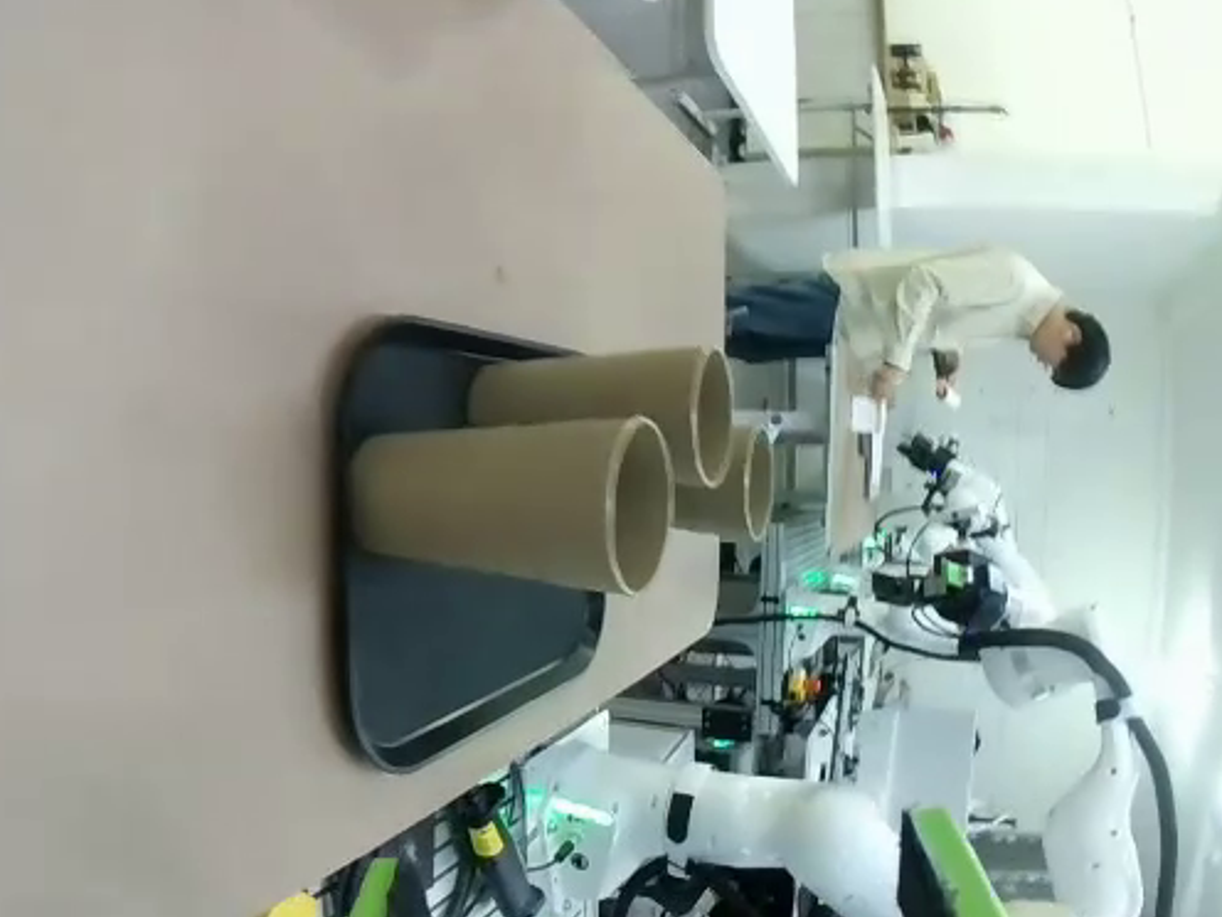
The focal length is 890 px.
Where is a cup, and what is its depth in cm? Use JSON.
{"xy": [562, 504], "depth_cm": 40.0}
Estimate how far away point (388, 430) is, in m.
0.49
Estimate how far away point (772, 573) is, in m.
2.50
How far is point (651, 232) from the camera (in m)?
0.87
